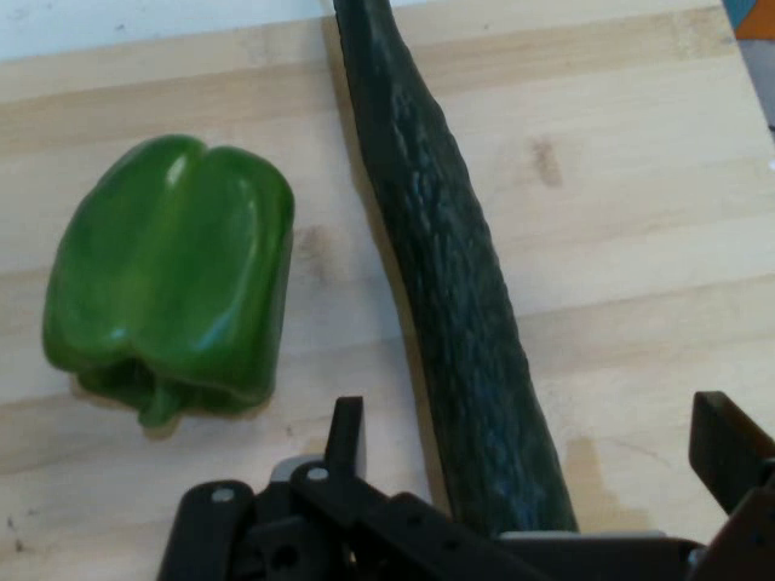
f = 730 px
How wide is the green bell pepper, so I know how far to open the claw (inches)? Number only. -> 2.6
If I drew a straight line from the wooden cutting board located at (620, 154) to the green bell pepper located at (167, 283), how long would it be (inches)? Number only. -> 7.4
